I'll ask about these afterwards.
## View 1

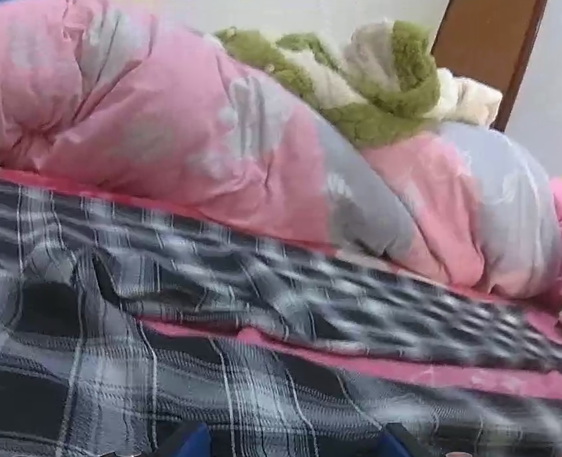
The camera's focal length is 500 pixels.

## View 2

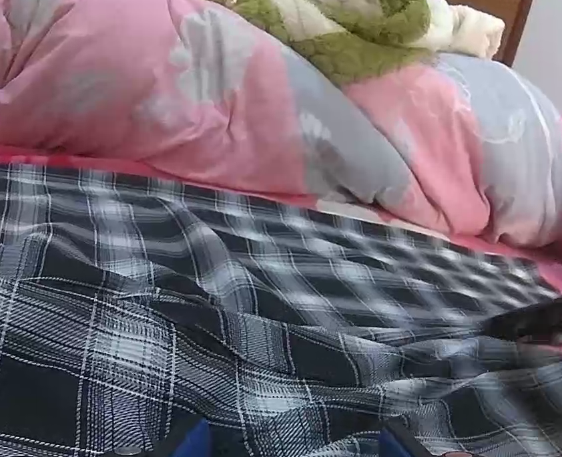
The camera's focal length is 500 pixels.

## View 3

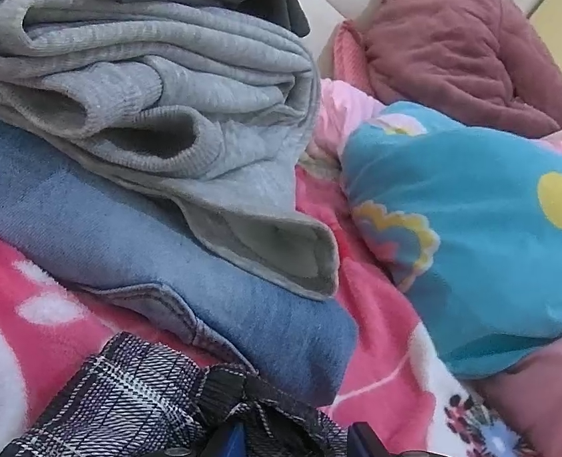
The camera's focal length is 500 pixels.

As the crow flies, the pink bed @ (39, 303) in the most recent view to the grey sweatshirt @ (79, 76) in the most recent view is 79 millimetres.
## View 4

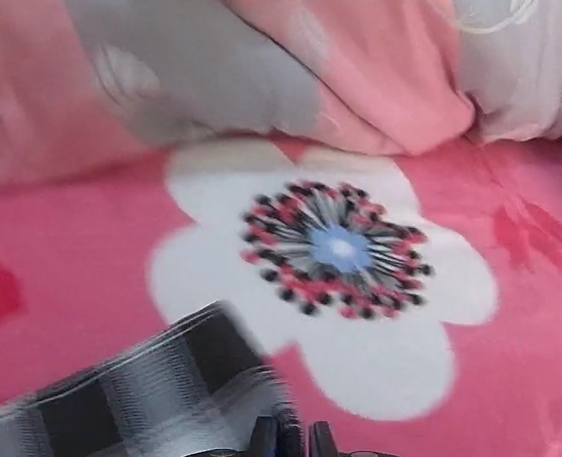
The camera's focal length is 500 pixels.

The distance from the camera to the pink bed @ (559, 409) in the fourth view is 284 millimetres.
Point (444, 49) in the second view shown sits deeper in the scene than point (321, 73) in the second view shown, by 112 millimetres.
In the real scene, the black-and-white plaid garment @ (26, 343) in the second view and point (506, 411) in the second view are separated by 214 millimetres, point to point.
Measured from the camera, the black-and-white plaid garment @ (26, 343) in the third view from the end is 146 millimetres away.
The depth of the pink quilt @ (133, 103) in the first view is 497 millimetres.
